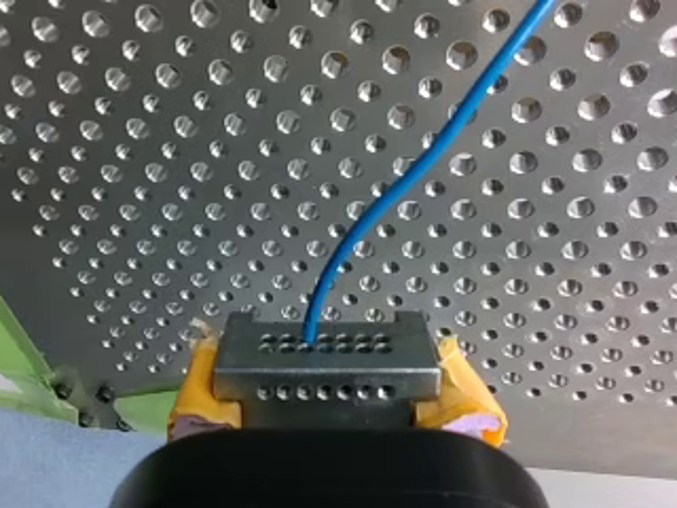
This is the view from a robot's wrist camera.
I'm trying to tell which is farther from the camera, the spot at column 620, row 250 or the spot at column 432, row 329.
spot at column 432, row 329
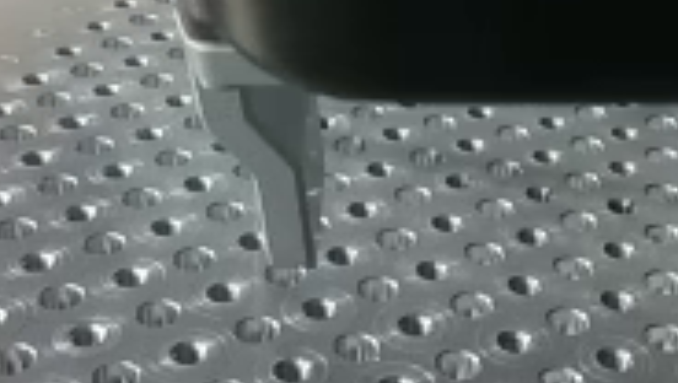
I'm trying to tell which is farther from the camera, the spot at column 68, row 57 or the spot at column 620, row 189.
spot at column 68, row 57
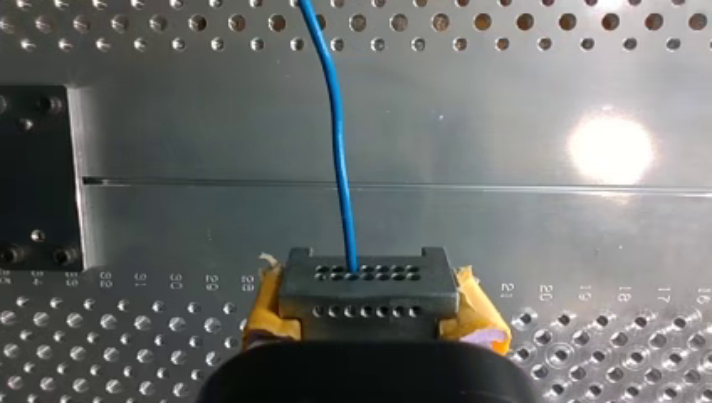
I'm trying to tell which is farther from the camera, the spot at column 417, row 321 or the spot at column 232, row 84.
spot at column 232, row 84
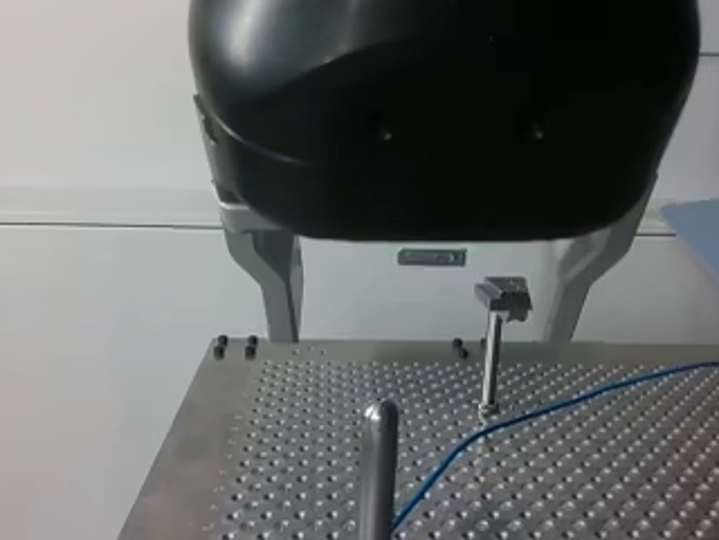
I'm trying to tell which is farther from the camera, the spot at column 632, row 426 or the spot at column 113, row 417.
spot at column 113, row 417
